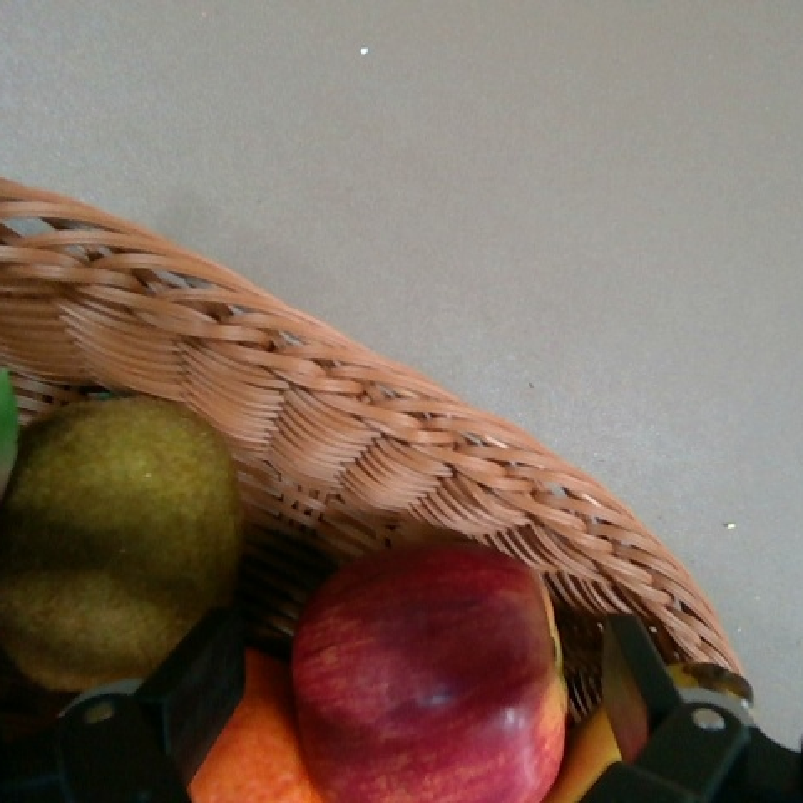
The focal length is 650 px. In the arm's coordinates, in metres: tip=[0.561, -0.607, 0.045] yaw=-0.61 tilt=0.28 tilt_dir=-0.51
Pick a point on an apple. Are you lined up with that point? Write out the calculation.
Apple: at (432, 695)
Going straight down, the gripper lands at: (424, 654)
Error right in the image ≈ -0.004 m
Error up in the image ≈ 0.004 m
Image right, in the arm's axes = (cos(yaw), sin(yaw)) = (cos(-0.61), sin(-0.61)) = (0.820, -0.573)
Image up, in the arm's axes = (-sin(yaw), cos(yaw)) = (0.573, 0.820)
Move = error right * image right + error up * image up = -0.004 * (0.820, -0.573) + 0.004 * (0.573, 0.820) = (-0.001, 0.006) m
Target = tip + move = (0.561, -0.607) + (-0.001, 0.006) = (0.560, -0.601) m
Distance to move = sqrt((-0.001)^2 + 0.006^2) = 0.006 m
Lined up (within 0.02 m)? 0.006 < 0.02, so yes
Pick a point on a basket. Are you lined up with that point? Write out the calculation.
Basket: at (362, 459)
Going straight down, the gripper lands at: (424, 654)
Error right in the image ≈ -0.014 m
Error up in the image ≈ 0.049 m
Image right, in the arm's axes = (cos(yaw), sin(yaw)) = (cos(-0.61), sin(-0.61)) = (0.820, -0.573)
Image up, in the arm's axes = (-sin(yaw), cos(yaw)) = (0.573, 0.820)
Move = error right * image right + error up * image up = -0.014 * (0.820, -0.573) + 0.049 * (0.573, 0.820) = (0.017, 0.048) m
Target = tip + move = (0.561, -0.607) + (0.017, 0.048) = (0.578, -0.559) m
Distance to move = sqrt(0.017^2 + 0.048^2) = 0.051 m
Lined up (within 0.02 m)? 0.051 >= 0.02, so no
